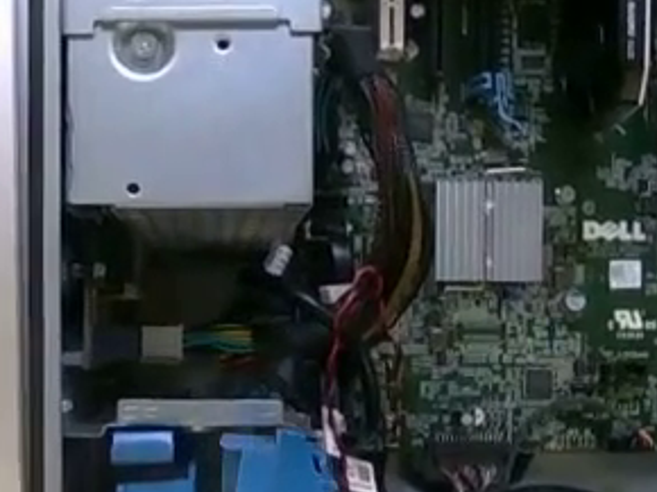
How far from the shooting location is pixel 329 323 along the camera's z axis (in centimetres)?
32.3

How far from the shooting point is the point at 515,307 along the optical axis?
38.8cm

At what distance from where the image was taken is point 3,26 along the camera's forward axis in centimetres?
38.9

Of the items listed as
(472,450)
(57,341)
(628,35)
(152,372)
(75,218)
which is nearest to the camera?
(57,341)

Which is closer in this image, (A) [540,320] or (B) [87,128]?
(B) [87,128]

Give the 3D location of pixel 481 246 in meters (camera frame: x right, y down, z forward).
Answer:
(0.061, 0.001, 0.383)

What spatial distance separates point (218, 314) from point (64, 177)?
0.149 m

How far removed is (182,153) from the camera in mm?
230

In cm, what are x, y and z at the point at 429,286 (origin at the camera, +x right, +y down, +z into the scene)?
(4.1, 1.8, 38.3)

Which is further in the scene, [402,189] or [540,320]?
[540,320]

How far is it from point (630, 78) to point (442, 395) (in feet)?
0.457

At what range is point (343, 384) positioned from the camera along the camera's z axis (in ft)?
1.070

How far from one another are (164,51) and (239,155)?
3.2cm

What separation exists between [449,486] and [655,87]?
186 millimetres

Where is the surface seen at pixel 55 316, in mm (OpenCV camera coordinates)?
(-68, 17, 219)

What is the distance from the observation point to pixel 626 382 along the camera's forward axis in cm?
39.3

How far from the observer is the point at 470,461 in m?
0.377

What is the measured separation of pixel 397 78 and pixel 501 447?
0.159m

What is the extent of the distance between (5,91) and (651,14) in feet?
0.832

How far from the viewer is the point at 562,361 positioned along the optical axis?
38.9 cm

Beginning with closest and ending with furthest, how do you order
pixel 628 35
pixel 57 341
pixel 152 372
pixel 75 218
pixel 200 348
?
pixel 57 341, pixel 75 218, pixel 152 372, pixel 200 348, pixel 628 35

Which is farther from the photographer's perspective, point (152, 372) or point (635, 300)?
point (635, 300)

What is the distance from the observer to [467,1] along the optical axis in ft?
1.296
